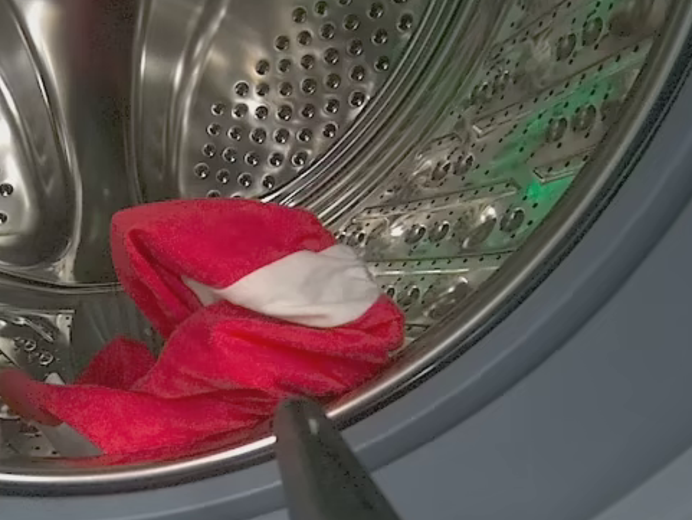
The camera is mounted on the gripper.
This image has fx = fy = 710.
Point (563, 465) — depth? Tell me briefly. Looks like 17.0 centimeters.
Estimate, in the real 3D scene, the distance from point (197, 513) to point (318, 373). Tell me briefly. Just about 5.5 centimeters.
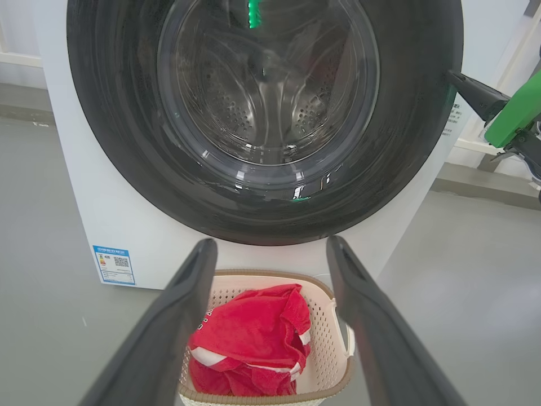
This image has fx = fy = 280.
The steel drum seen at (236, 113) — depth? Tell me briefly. Looks like 41.9 centimeters.
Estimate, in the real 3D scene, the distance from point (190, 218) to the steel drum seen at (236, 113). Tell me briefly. Just about 17.9 centimeters.
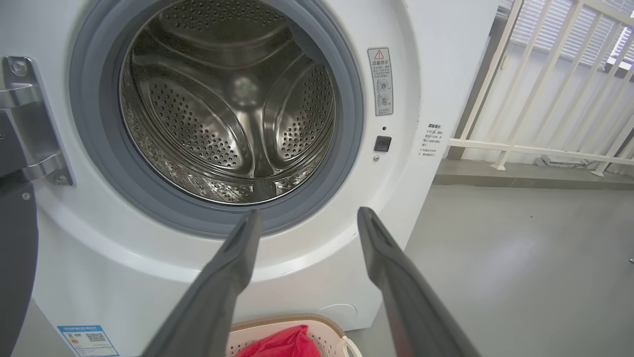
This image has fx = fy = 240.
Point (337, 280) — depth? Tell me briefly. Looks like 42.3 centimeters.
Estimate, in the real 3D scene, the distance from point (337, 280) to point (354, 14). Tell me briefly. Just about 39.6 centimeters.
